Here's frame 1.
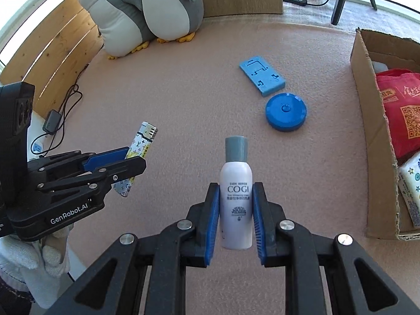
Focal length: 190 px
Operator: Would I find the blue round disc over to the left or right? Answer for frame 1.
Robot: right
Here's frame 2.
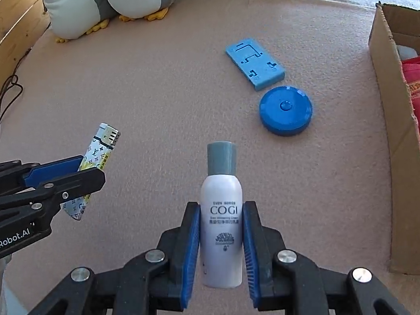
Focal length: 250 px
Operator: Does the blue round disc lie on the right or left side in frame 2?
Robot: right
